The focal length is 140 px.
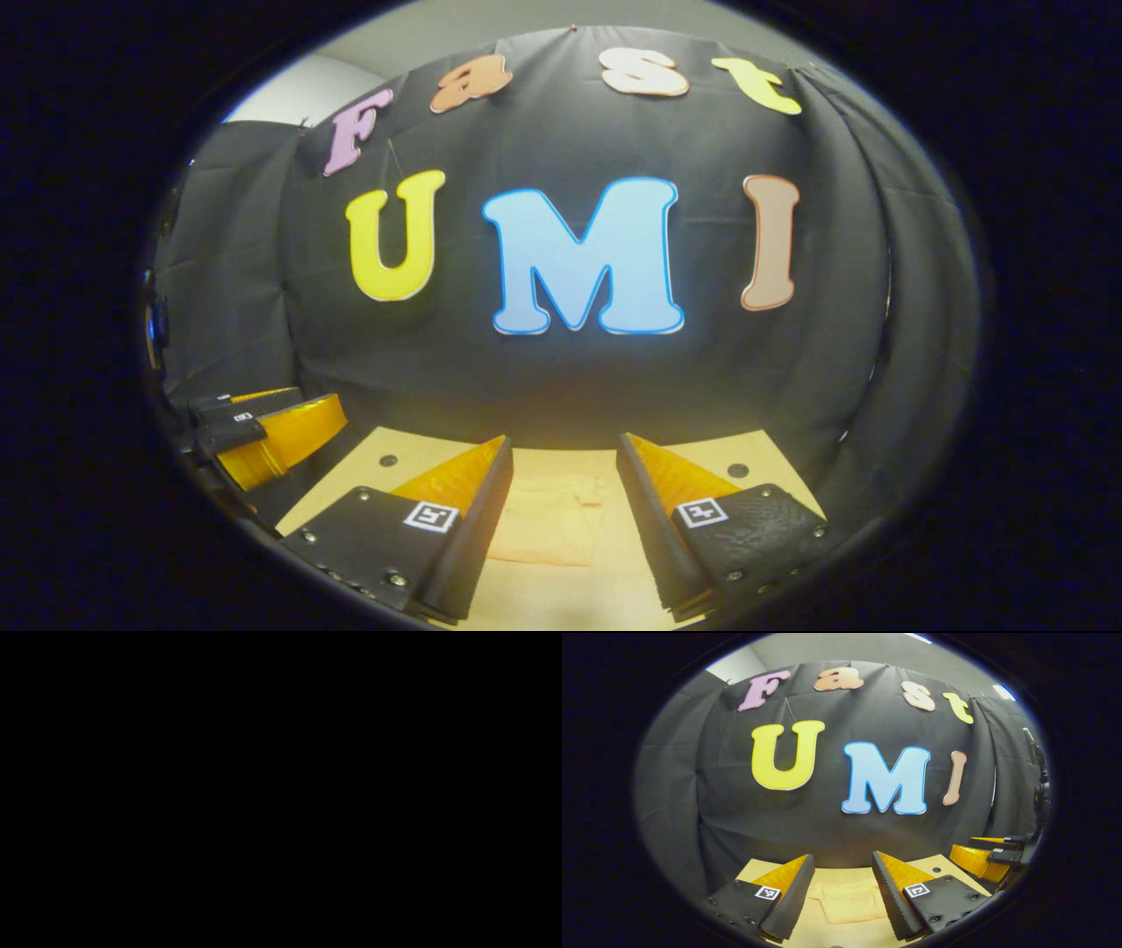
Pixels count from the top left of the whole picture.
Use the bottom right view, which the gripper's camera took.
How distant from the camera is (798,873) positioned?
3.88 inches

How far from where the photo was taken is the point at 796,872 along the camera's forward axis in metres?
0.099

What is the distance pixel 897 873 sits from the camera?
92 mm
